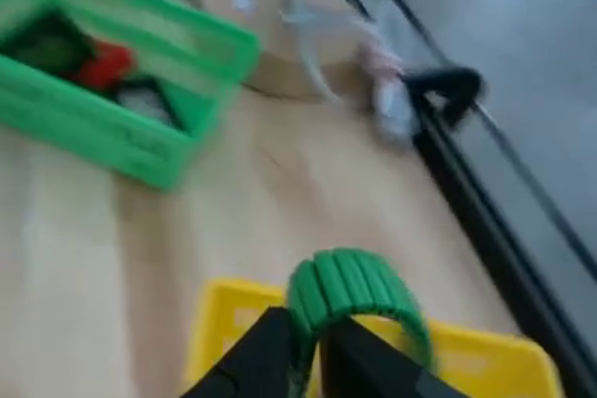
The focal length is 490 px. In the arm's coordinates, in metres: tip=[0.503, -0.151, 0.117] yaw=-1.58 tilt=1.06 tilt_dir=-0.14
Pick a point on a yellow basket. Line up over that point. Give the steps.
Yellow basket: at (498, 367)
Spot straight below the gripper: (306, 329)
Gap right in the picture ≈ 0.121 m
Gap up in the picture ≈ 0.041 m (as if seen from straight overhead; perspective puts the point's pixel below the landing spot)
Picture right, in the arm's axes = (cos(yaw), sin(yaw)) = (cos(-1.58), sin(-1.58)) = (-0.009, -1.000)
Picture up, in the arm's axes = (-sin(yaw), cos(yaw)) = (1.000, -0.009)
Move = gap right × picture right + gap up × picture up = 0.121 × (-0.009, -1.000) + 0.041 × (1.000, -0.009) = (0.040, -0.121) m
Goal = tip + move = (0.503, -0.151) + (0.040, -0.121) = (0.543, -0.272) m
Length of the move = √(0.040² + (-0.121)²) = 0.127 m
Lined up already (within 0.02 m)? 0.127 ≥ 0.02, so no
